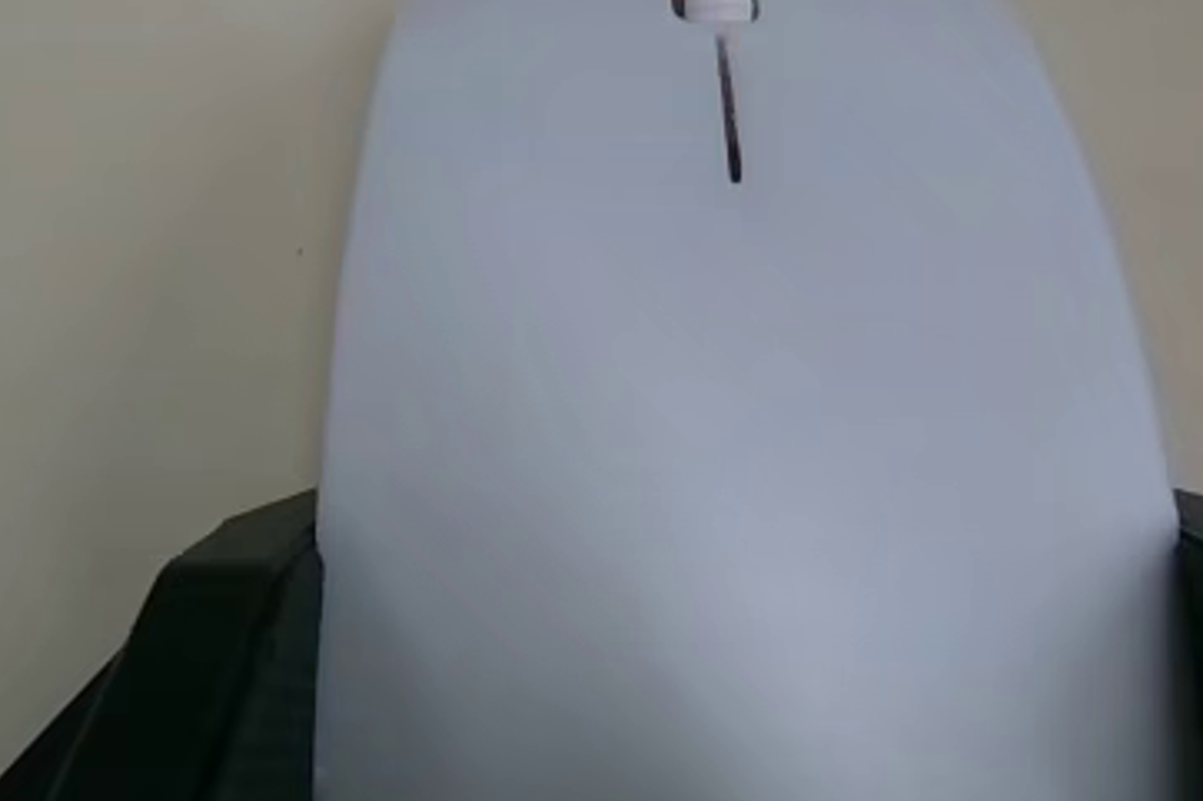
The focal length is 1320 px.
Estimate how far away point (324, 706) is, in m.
0.079
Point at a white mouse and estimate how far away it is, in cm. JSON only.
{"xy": [752, 736], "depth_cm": 7.4}
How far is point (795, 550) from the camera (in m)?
0.079
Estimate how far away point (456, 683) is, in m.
0.077
